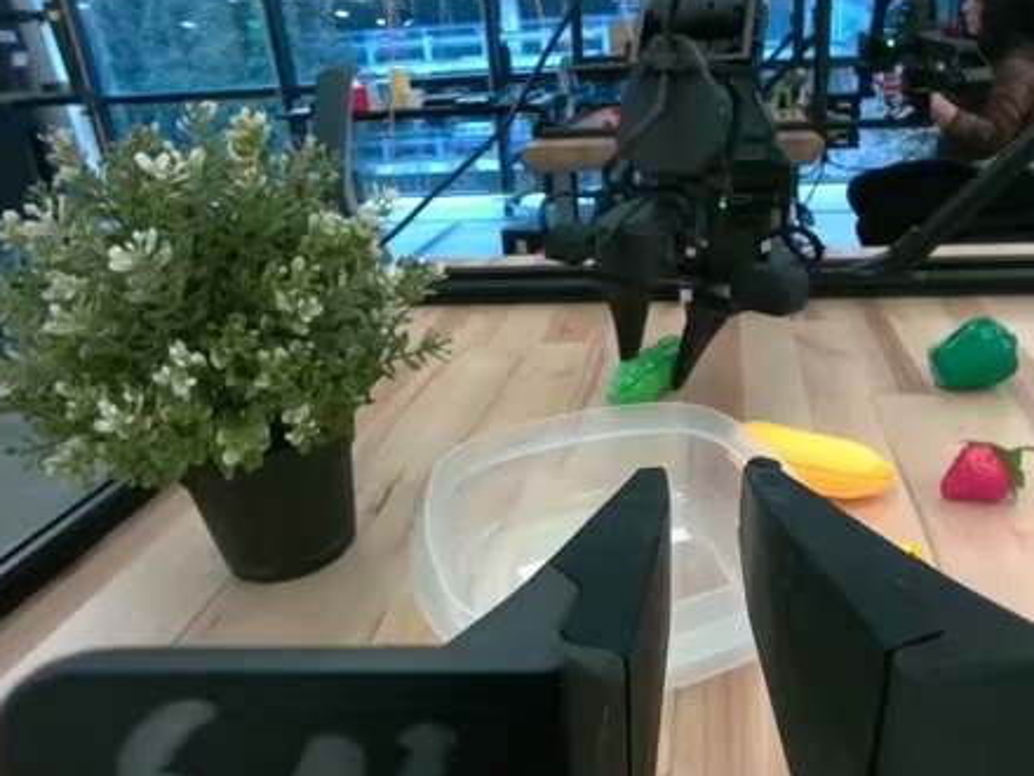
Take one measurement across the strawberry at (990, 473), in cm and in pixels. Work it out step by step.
Physical size ≈ 3.1 cm
Opposite edges: (988, 501), (993, 444)
Size in the image = sqrt((993 - 988)^2 + (501 - 444)^2) = 57 px
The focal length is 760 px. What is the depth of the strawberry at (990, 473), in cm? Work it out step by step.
Depth = focal length * physical size / size in the image = 760 * 3.1 / 57 = 41.3 cm
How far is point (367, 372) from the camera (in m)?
0.343
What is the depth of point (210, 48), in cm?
348.1
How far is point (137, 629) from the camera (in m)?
0.358
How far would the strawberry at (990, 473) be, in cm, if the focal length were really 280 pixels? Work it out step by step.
Depth = focal length * physical size / size in the image = 280 * 3.1 / 57 = 15.2 cm
